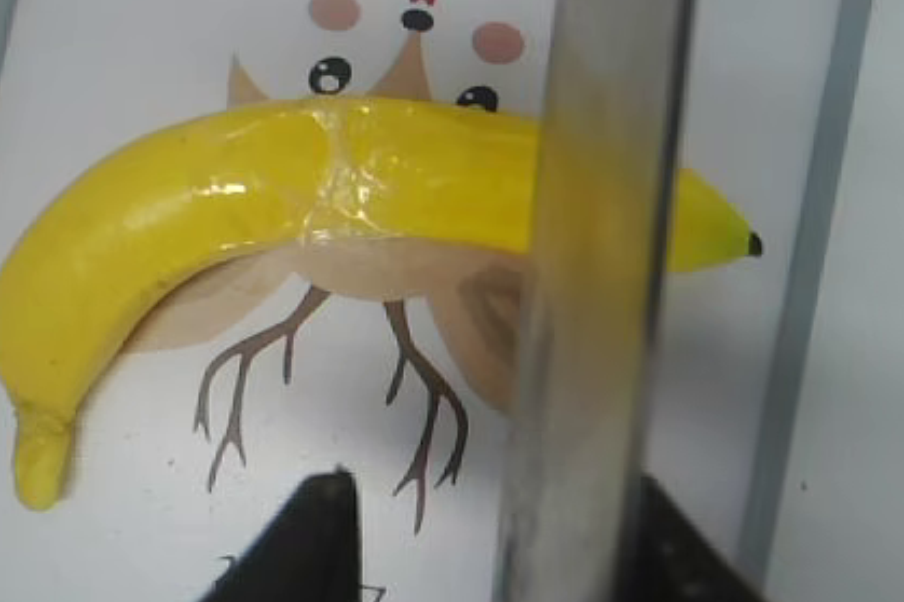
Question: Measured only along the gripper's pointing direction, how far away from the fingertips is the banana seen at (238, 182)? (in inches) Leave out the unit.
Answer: 5.1

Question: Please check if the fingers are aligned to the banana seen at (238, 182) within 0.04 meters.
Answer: no

